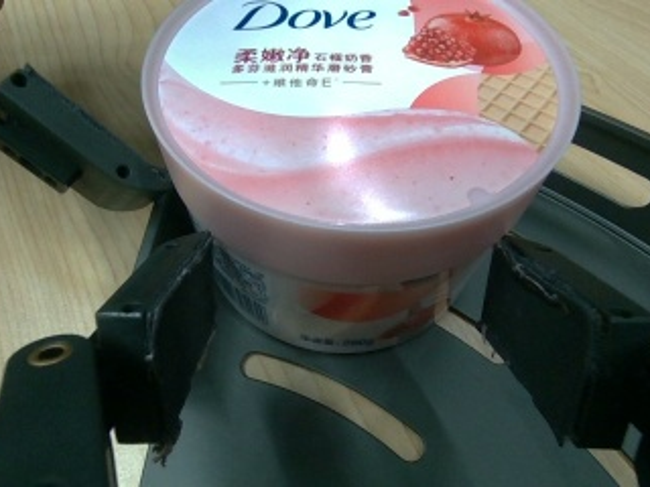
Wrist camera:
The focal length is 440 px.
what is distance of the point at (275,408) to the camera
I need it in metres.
Approximately 0.128 m.
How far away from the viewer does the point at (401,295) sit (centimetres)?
Approximately 10.4 cm.
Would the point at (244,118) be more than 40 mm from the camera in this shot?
Yes.
